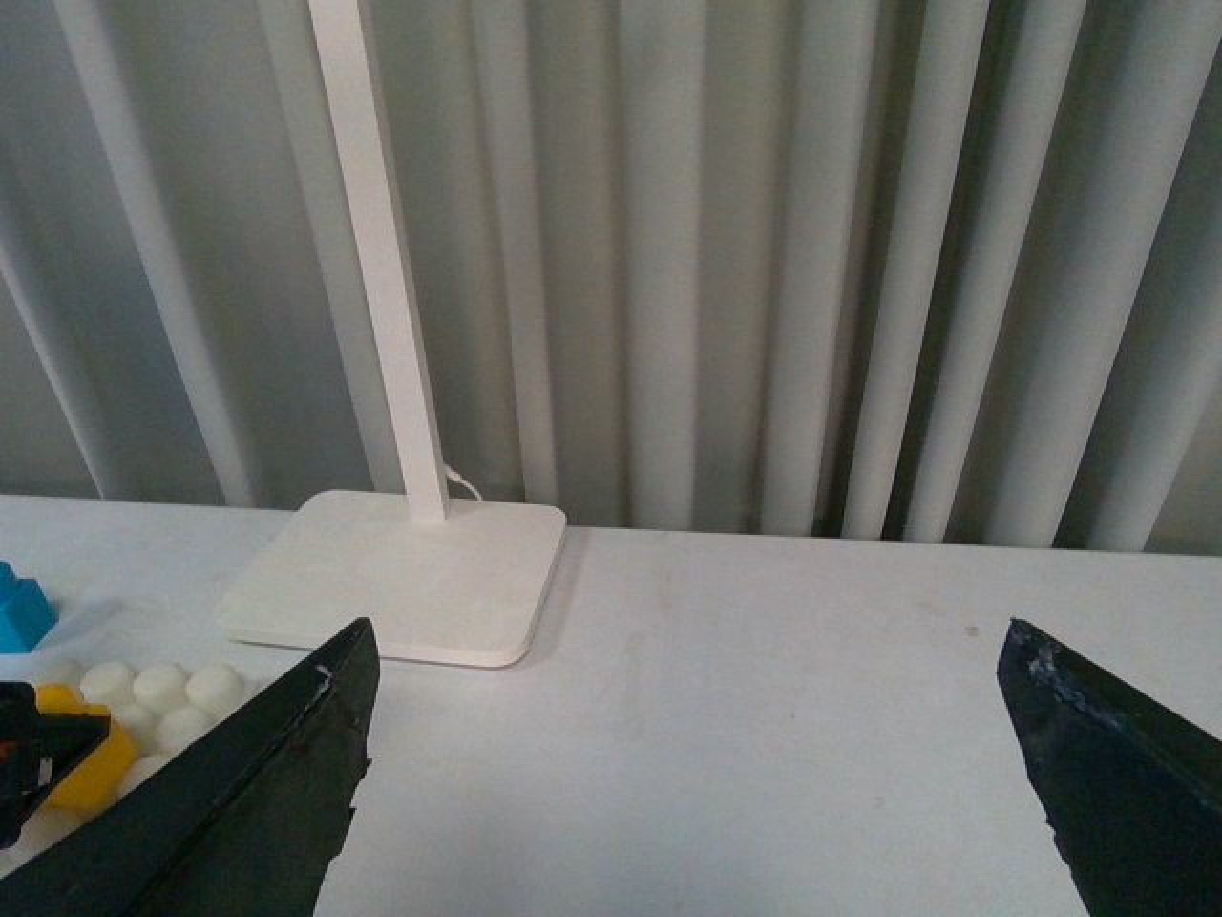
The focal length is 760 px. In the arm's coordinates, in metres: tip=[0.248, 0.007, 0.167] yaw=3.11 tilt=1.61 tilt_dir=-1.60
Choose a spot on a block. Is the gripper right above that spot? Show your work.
Block: at (119, 768)
Where the gripper would land: below the image
Gap right in the image ≈ -0.249 m
Gap up in the image ≈ 0.170 m
Image right, in the arm's axes = (cos(yaw), sin(yaw)) = (cos(3.11), sin(3.11)) = (-1.000, 0.032)
Image up, in the arm's axes = (-sin(yaw), cos(yaw)) = (-0.032, -1.000)
Move = gap right × image right + gap up × image up = -0.249 × (-1.000, 0.032) + 0.170 × (-0.032, -1.000) = (0.244, -0.178) m
New position = tip + move = (0.248, 0.007) + (0.244, -0.178) = (0.492, -0.171) m
Length of the move = √(0.244² + (-0.178)²) = 0.302 m
Lined up (within 0.02 m)? 0.302 ≥ 0.02, so no
